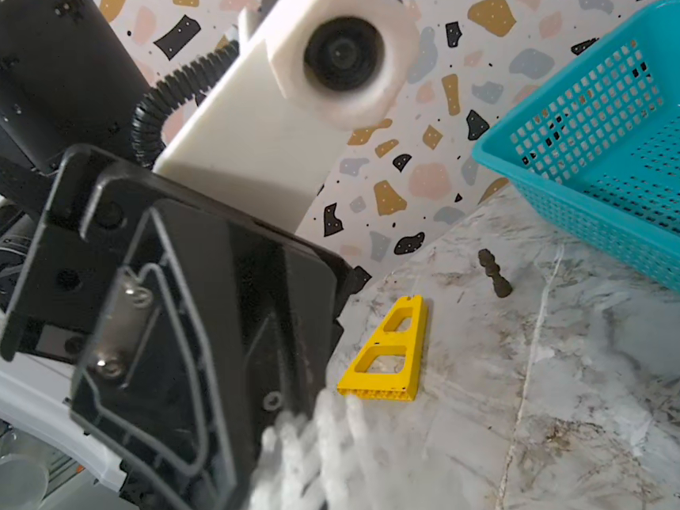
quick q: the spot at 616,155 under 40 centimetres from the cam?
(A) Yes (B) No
B
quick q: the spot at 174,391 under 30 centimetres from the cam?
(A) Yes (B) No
A
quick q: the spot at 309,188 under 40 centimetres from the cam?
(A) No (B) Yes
B
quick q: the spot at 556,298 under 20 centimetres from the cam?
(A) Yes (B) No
B
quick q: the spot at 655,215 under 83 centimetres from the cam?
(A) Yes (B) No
A
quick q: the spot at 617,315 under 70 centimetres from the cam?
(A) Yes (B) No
A
